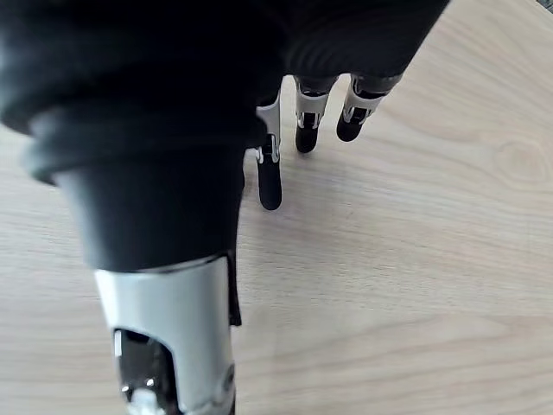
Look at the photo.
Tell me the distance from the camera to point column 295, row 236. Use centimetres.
17.1 centimeters.
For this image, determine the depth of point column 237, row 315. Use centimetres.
7.7 centimeters.
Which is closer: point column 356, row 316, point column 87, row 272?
Point column 87, row 272.
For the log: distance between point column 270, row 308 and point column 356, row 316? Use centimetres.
6.1 centimeters.
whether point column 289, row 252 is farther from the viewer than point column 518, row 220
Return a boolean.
False
